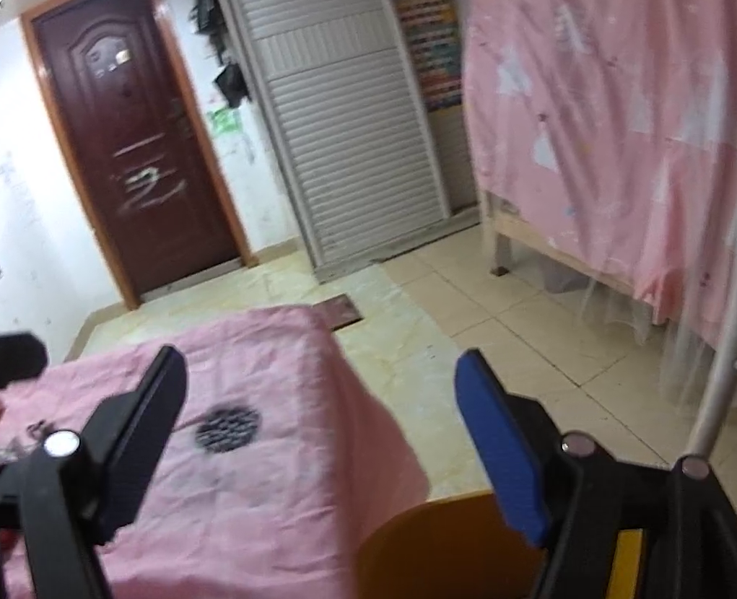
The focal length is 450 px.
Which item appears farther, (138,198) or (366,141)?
(138,198)

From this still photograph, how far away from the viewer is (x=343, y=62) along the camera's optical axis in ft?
6.090

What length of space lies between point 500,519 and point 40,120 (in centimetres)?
289.2

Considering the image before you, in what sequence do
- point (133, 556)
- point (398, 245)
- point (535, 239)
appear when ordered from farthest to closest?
point (398, 245), point (535, 239), point (133, 556)

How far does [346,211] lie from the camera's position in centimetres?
216.4

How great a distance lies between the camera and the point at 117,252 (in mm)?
2473

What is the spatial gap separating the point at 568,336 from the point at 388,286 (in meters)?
0.905

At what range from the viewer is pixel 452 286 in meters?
1.902

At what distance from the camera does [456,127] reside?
2.194 meters

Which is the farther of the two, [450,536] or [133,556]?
[450,536]

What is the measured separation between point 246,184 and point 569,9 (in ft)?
6.709

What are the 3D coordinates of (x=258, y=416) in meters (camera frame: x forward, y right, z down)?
(0.302, -0.076, 0.085)

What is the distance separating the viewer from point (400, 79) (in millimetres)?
1971

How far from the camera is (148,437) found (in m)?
0.083

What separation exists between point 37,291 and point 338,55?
79.19 inches

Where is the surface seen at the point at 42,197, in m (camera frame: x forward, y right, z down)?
(2.130, -1.980, -0.577)

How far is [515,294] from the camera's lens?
1715mm

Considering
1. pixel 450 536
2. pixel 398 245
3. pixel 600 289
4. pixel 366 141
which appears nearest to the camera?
pixel 450 536

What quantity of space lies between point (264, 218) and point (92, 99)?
1.342 m

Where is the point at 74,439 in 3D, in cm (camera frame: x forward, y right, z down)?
(6.8, -5.4, 2.9)

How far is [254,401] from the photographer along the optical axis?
31.8cm

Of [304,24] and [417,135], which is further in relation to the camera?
[417,135]

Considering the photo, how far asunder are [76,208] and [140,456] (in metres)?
2.831
